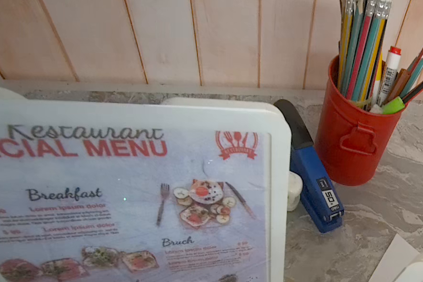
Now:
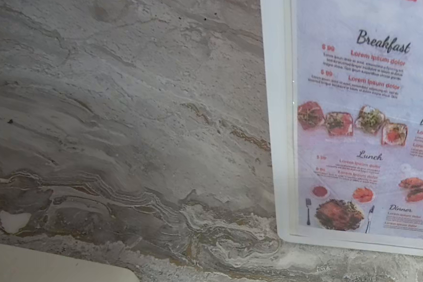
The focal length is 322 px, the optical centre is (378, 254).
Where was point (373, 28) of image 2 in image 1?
[42, 186]
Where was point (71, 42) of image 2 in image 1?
out of view
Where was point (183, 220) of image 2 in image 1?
out of view
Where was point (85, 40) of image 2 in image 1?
out of view
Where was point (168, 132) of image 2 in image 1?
out of view
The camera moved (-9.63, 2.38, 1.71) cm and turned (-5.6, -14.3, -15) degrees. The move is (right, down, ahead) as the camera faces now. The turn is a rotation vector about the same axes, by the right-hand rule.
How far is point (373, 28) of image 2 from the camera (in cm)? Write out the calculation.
In image 1: (42, 186)
Lens distortion: small, but non-square pixels can throw off triangulation
Depth ≈ 15.6 cm
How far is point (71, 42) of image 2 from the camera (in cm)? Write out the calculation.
In image 1: out of view, so can't triangulate
Depth ≈ 30.7 cm
